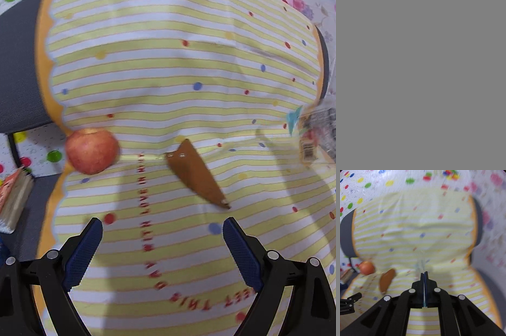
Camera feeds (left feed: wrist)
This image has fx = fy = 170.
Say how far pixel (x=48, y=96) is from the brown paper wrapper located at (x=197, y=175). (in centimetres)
24.2
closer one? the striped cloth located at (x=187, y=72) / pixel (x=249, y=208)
pixel (x=249, y=208)
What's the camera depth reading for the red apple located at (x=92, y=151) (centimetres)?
21.0
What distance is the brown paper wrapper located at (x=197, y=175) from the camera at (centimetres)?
21.3
